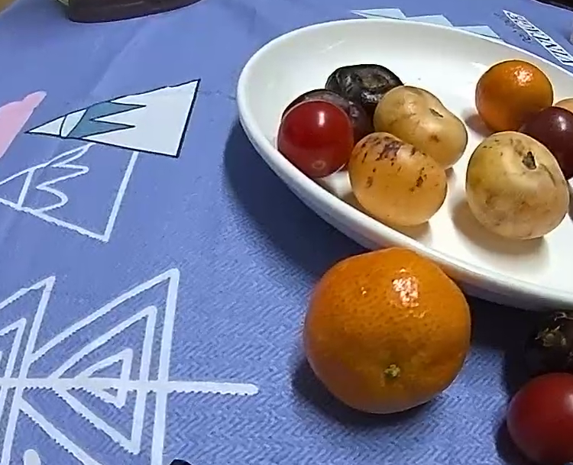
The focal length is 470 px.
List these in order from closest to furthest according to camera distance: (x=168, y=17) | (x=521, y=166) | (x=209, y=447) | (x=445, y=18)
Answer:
(x=209, y=447), (x=521, y=166), (x=168, y=17), (x=445, y=18)

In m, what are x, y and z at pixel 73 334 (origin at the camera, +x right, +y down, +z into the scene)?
(-0.078, 0.032, 0.155)

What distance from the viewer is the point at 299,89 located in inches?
10.08

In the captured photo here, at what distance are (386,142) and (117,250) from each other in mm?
113

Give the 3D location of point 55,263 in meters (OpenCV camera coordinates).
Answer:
(-0.097, 0.008, 0.180)

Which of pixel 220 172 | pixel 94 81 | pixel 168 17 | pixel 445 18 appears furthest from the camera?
pixel 445 18

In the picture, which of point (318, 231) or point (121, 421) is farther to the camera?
point (318, 231)

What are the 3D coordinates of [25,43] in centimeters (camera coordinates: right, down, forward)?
(-25.7, -19.3, 38.0)

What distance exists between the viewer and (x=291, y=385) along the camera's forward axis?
143 millimetres

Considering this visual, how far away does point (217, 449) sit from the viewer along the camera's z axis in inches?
4.98

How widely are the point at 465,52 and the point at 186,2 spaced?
28.8cm

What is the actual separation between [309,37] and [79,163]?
0.492 ft

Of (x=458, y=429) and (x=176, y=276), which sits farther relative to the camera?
(x=176, y=276)

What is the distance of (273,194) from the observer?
21.2 cm

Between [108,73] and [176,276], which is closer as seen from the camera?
[176,276]

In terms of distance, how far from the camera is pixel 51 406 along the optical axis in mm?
134

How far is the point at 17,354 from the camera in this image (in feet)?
0.484

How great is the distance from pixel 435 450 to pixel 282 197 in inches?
4.97

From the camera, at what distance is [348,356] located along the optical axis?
0.117 metres

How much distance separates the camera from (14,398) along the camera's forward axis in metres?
0.135

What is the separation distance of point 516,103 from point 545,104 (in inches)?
0.76

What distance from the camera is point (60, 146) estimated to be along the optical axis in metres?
0.245

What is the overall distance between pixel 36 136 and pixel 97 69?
91 mm
